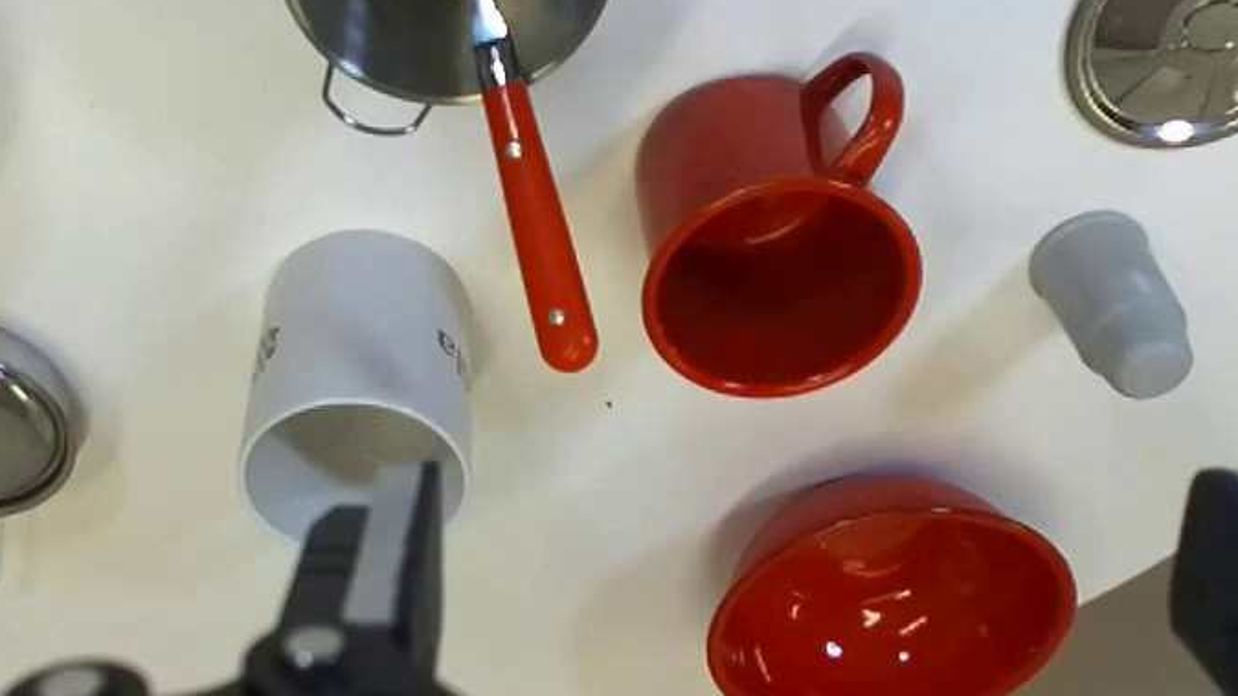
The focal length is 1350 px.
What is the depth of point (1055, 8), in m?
0.463
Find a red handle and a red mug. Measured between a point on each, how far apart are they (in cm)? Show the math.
Red handle: at (528, 180), depth ≈ 37.8 cm
Red mug: at (781, 269), depth ≈ 50.3 cm
Gap in the image plane ≈ 9.4 cm
Depth gap = 50.3 − 37.8 = 12.5 cm
Total distance = √(gap in the image plane² + depth gap²) = √(9.4² + 12.5²) = 15.6 cm
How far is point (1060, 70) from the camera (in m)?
0.480
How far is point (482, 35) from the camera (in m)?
0.384
